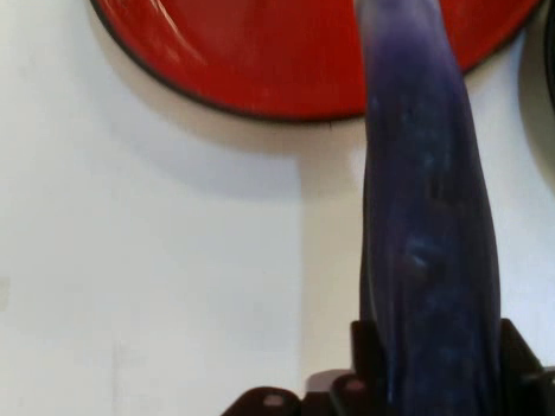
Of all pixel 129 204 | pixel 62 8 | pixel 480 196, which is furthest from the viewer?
pixel 62 8

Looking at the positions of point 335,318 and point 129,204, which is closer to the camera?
point 335,318

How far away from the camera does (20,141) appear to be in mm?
384

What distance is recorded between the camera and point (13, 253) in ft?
1.21

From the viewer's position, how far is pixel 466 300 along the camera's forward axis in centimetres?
16.0

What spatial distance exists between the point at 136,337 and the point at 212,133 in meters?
0.11

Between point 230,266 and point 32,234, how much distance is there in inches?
4.09

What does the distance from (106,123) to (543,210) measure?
0.728 ft

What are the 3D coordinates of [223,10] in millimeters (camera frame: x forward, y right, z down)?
(381, -28, -103)

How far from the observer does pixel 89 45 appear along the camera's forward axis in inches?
15.48

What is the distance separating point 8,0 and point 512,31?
27.0cm

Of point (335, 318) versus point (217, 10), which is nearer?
point (335, 318)

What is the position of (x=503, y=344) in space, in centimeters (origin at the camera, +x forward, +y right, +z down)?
(16.1, 5.1, 3.1)

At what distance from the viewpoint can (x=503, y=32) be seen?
12.65 inches

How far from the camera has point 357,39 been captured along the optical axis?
0.36 meters

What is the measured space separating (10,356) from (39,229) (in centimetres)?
6.4

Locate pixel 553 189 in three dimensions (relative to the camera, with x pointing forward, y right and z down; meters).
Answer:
(0.331, 0.128, -0.009)

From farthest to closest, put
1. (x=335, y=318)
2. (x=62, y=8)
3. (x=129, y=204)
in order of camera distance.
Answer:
(x=62, y=8) → (x=129, y=204) → (x=335, y=318)

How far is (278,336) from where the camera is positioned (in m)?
0.33

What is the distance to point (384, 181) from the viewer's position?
0.18 meters

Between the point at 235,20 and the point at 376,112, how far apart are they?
21.2 centimetres

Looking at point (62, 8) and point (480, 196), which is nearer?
point (480, 196)

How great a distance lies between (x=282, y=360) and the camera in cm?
33.0
